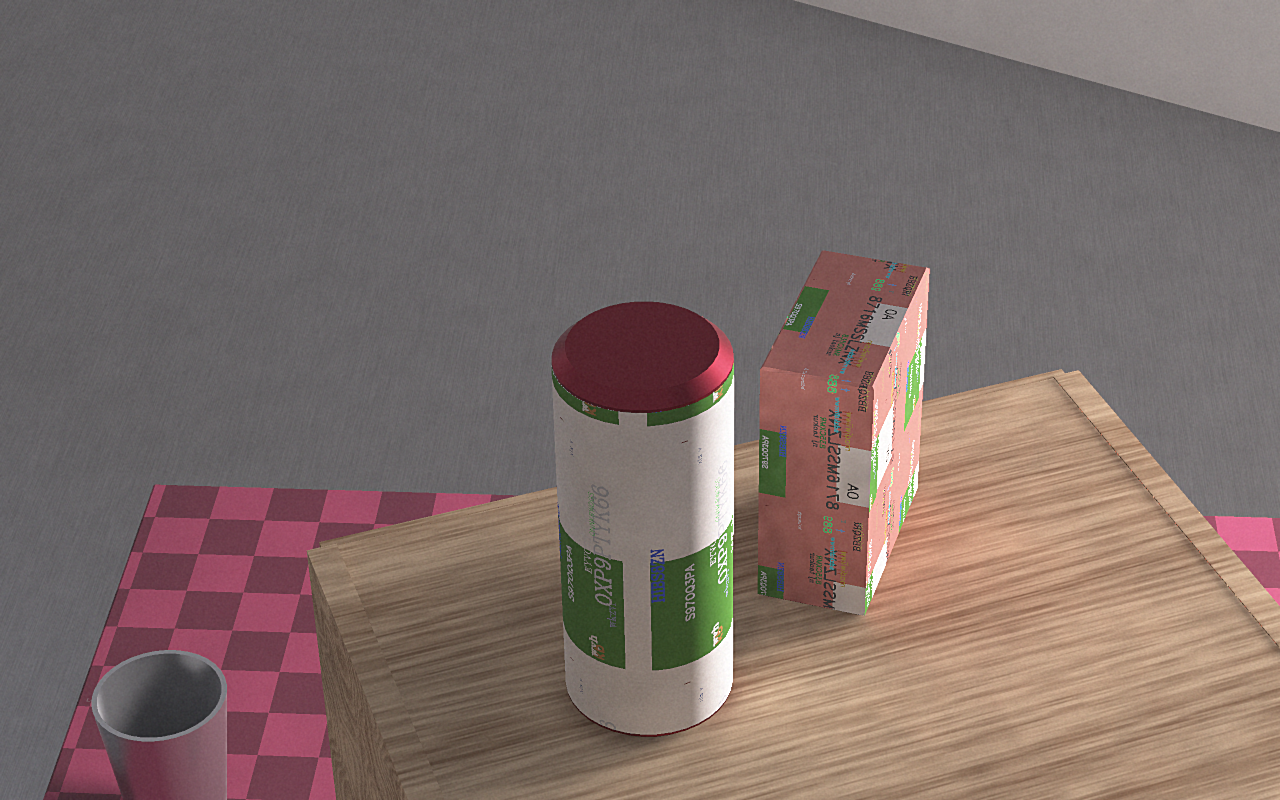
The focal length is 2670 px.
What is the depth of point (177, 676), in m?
1.54
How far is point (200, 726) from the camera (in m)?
1.48
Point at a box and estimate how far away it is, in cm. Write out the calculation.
Pixel: (840, 430)
Endpoints: (828, 608), (848, 255)
Span in the image = √((848 − 828)² + (608 − 255)²) = 354 px
Real span ≈ 11.7 cm
Depth = focal length × real span / span in the image = 2670 × 11.7 / 354 = 88.2 cm
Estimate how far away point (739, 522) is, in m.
0.92
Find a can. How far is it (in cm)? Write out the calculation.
Pixel: (645, 515)
Endpoints: (642, 301), (642, 736)
Span in the image = 736 − 301 = 435 px
Real span ≈ 13.9 cm
Depth = focal length × real span / span in the image = 2670 × 13.9 / 435 = 85.3 cm
